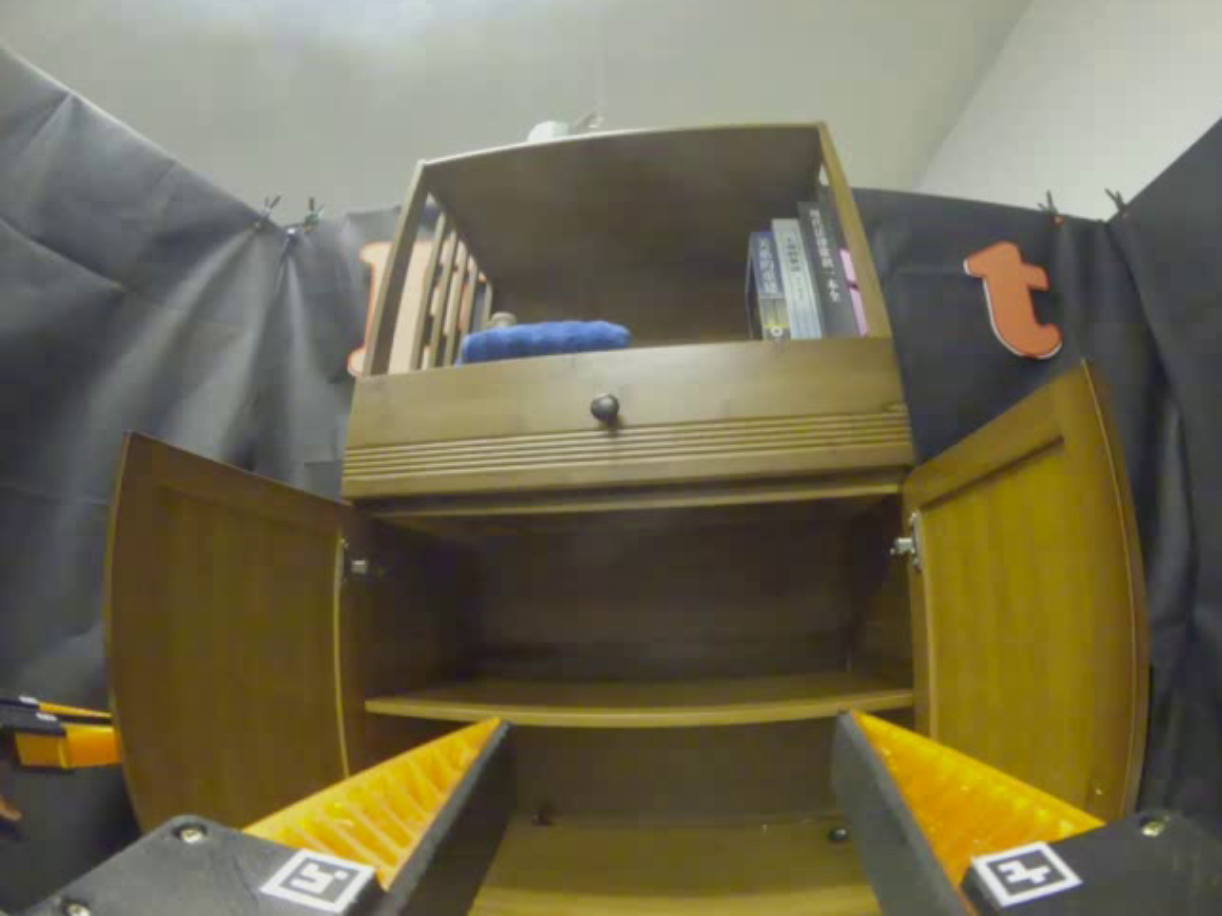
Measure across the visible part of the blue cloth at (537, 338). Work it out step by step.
Real size: about 17.9 cm
Edge pixels: (460, 347), (625, 330)
Size in the image = sqrt((625 - 460)^2 + (347 - 330)^2) = 166 px
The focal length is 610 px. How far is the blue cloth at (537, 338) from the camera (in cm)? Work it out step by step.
Distance = focal length * real size / size in the image = 610 * 17.9 / 166 = 65.8 cm
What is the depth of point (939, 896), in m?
0.07
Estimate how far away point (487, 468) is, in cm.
54.5
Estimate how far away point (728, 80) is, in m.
1.83
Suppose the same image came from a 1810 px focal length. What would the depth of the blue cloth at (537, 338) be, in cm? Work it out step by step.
Distance = focal length * real size / size in the image = 1810 * 17.9 / 166 = 195.2 cm
